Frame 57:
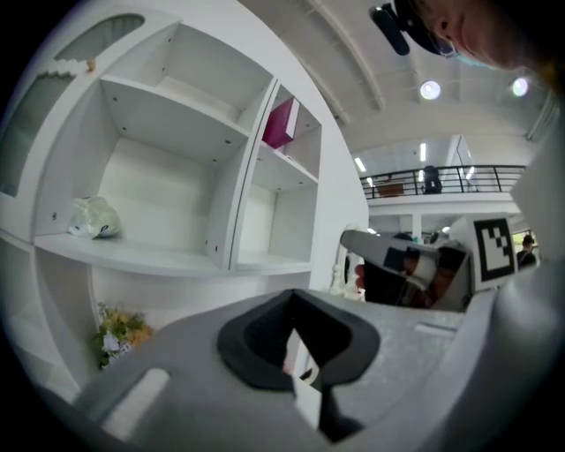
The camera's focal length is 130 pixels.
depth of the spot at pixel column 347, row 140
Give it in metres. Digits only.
4.05
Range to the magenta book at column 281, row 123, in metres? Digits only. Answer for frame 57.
0.30
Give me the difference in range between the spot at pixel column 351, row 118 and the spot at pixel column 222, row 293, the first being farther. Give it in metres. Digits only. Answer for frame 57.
3.18
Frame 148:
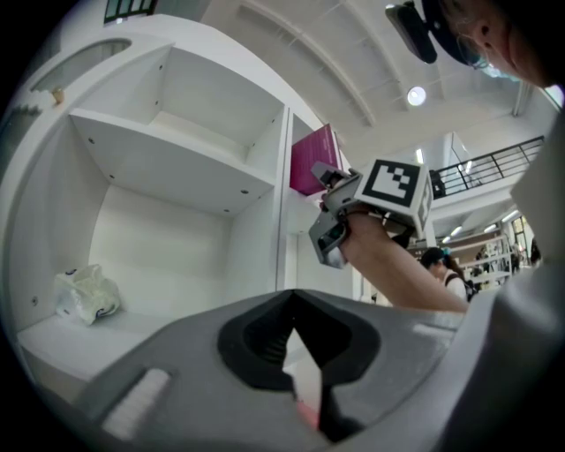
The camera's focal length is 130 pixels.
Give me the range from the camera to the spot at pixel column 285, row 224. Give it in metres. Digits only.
0.24
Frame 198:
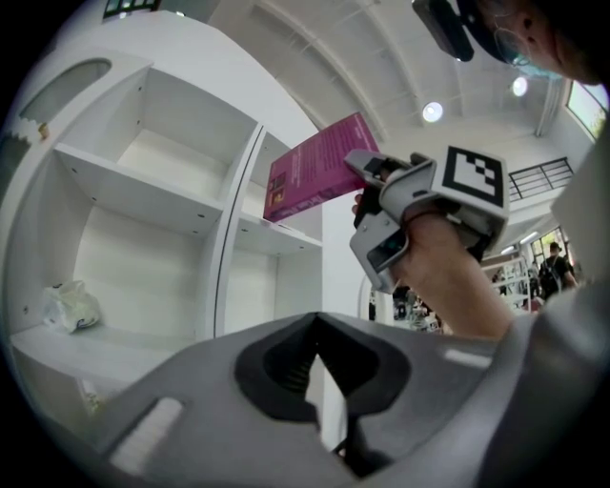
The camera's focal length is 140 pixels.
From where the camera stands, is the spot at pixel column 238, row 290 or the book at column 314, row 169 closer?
book at column 314, row 169
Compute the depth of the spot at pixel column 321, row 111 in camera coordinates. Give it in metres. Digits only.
3.07
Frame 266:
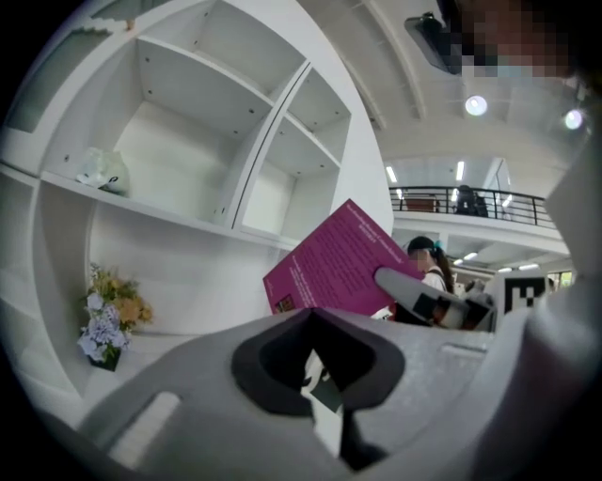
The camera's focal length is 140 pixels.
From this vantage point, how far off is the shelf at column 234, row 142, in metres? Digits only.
0.43
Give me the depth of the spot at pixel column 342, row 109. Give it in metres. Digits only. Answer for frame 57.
3.40
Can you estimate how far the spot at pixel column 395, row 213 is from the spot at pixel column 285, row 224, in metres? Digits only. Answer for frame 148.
0.17
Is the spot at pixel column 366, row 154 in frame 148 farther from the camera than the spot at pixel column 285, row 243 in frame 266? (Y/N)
Y
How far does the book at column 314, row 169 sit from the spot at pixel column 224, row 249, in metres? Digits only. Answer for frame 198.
0.21
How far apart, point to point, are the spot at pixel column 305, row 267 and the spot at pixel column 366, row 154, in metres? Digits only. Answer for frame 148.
5.10
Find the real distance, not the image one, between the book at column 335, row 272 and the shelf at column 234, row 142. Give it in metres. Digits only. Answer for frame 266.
0.55
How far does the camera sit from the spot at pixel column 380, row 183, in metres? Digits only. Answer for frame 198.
0.14
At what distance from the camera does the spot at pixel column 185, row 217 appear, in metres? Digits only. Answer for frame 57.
0.39
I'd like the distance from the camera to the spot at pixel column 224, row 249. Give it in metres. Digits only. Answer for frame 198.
0.24
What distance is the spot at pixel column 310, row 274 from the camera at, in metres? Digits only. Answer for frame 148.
0.48
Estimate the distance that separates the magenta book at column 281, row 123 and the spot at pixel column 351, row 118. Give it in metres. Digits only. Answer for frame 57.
5.27
